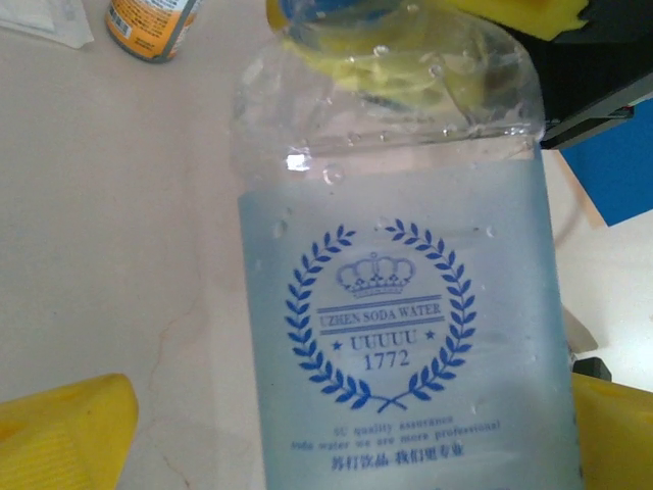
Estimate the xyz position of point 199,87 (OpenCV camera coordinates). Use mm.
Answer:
(-102, -126, 320)

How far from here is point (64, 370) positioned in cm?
18.6

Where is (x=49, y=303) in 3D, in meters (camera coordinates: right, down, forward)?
(-0.135, 0.029, 0.193)

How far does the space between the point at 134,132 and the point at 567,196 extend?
0.505m

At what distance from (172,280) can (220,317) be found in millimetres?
37

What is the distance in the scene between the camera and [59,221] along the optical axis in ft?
0.695

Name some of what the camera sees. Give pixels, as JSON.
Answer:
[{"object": "clear bottle", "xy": [408, 307]}]

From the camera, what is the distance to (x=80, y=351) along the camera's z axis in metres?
0.193

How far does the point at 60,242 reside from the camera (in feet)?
0.681

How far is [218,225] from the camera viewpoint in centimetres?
27.7

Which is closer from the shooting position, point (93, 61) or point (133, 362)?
point (133, 362)

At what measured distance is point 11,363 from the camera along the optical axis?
17.5 centimetres

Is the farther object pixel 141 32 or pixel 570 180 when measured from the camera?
pixel 570 180

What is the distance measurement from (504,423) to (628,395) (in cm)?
2.9

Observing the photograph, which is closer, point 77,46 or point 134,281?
point 134,281

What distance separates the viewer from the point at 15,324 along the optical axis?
182 mm

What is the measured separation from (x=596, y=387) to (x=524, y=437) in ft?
0.081

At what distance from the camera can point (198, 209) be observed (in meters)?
0.271
